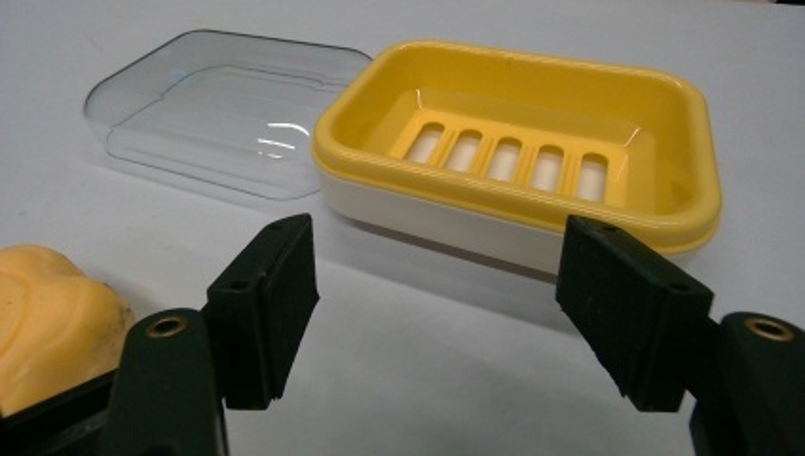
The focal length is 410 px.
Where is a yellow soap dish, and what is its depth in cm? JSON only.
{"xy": [479, 141], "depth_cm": 18.4}
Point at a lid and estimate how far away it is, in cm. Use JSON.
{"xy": [202, 114], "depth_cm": 22.1}
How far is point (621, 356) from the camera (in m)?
0.075
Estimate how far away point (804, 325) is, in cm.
12.9
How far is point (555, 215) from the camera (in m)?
0.117
